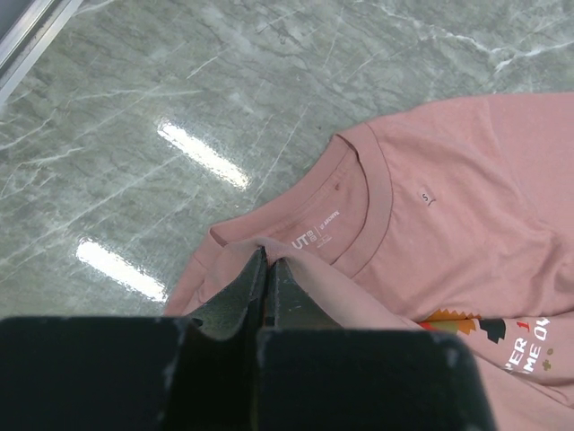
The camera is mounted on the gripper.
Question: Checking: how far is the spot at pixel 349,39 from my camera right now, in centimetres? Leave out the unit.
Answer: 31.1

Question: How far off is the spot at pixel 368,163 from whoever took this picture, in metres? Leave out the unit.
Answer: 0.311

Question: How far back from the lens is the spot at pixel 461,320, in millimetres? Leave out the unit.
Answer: 337

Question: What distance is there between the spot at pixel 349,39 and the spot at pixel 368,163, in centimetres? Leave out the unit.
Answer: 11.2

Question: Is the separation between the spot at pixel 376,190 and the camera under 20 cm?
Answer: No

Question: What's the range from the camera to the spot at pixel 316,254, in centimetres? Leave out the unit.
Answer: 30.1

